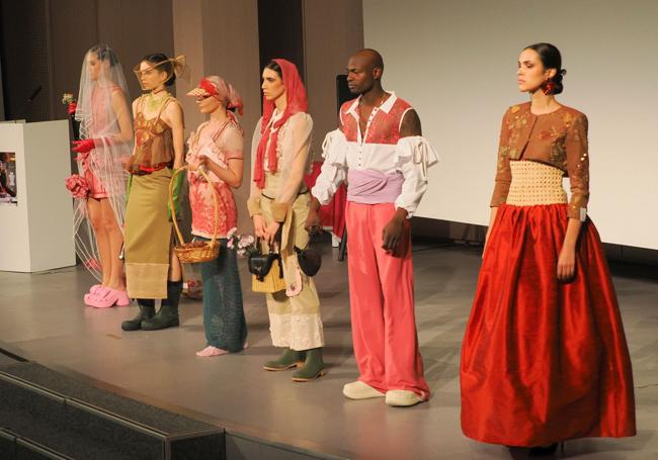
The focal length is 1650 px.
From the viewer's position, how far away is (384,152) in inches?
247

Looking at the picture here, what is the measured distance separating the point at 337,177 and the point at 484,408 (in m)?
1.52

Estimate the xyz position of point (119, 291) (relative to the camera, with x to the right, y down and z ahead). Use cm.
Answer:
(-125, 37, 986)

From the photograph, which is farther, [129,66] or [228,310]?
[129,66]

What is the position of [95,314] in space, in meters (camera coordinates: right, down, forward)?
(-1.34, 0.49, 9.49)

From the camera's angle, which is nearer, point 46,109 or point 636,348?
point 636,348

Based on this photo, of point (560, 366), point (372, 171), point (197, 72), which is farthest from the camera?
point (197, 72)

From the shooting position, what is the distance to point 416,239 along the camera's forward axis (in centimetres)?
1347

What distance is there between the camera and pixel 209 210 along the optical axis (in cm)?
774

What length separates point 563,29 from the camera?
9892mm

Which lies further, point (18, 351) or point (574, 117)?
point (18, 351)

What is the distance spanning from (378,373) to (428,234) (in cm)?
704

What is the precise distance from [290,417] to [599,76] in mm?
4079

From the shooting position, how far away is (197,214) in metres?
7.81

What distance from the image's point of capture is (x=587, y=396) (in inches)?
208

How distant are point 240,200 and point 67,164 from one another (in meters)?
1.41

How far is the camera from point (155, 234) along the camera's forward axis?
867 centimetres

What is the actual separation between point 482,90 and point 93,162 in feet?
9.18

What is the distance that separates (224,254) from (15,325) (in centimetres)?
197

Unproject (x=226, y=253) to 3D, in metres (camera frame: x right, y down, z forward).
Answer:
(-0.48, 0.11, 7.80)

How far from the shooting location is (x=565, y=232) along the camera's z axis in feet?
17.6

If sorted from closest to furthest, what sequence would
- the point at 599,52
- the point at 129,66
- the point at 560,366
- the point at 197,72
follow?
the point at 560,366 < the point at 599,52 < the point at 197,72 < the point at 129,66

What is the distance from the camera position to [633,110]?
31.0 feet
